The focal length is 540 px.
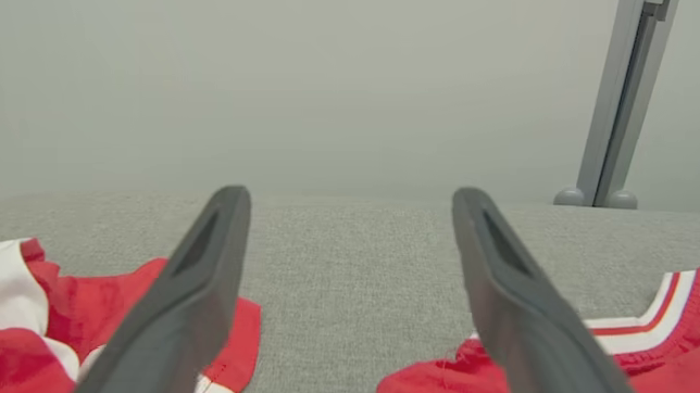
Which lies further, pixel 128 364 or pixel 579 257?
pixel 579 257

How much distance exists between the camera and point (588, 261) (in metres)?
0.35

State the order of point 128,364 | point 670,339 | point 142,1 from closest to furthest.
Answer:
point 128,364 → point 670,339 → point 142,1

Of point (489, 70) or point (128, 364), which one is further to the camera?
point (489, 70)

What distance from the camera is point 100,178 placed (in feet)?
2.51

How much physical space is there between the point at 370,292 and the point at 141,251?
156mm

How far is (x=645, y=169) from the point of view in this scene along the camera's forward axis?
69.7 centimetres

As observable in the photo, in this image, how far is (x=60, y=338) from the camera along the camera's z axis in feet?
0.84

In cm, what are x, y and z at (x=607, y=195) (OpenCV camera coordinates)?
(35.6, 0.0, 72.5)

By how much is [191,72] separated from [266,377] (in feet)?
1.69

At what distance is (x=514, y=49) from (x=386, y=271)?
1.366ft

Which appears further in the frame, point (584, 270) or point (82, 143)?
point (82, 143)

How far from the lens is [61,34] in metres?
0.67

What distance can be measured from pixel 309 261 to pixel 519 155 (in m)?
0.44

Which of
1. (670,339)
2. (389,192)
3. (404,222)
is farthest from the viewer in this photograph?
(389,192)

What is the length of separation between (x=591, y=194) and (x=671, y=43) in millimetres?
218

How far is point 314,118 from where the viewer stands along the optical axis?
0.70 m

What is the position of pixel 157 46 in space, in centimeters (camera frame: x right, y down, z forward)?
(-24.1, -18.9, 66.6)

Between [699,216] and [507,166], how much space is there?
0.30 m

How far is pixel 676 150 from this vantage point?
0.68m

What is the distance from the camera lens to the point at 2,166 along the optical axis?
30.31 inches

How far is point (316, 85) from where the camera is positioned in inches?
26.57

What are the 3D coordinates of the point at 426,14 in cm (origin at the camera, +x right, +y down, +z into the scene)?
(9.3, -21.7, 62.3)
